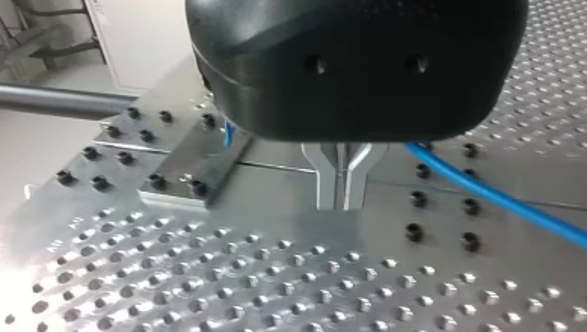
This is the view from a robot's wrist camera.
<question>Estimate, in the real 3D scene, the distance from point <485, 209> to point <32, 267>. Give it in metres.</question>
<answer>~0.27 m</answer>
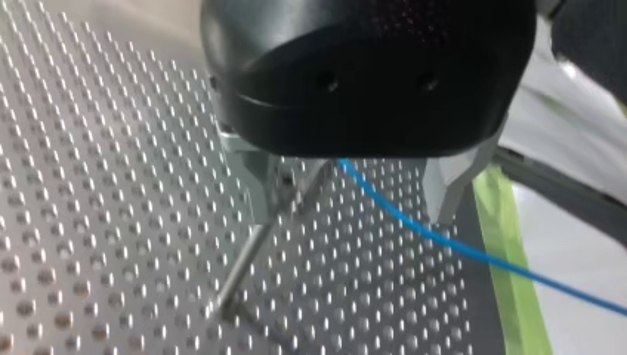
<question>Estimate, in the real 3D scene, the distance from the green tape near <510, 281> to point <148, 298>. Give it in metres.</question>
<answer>~0.32 m</answer>
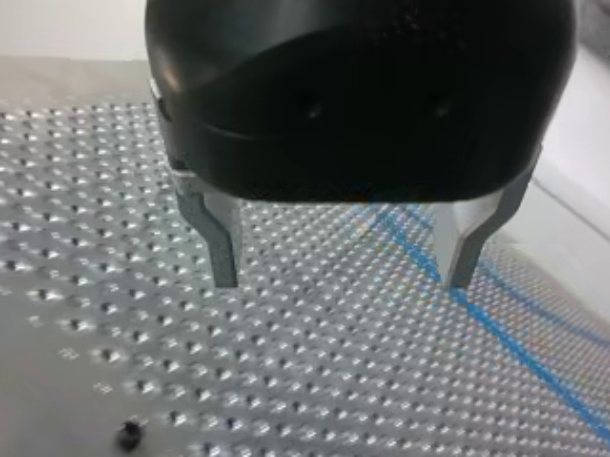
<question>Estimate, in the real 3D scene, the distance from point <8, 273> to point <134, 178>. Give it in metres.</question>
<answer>~0.13 m</answer>
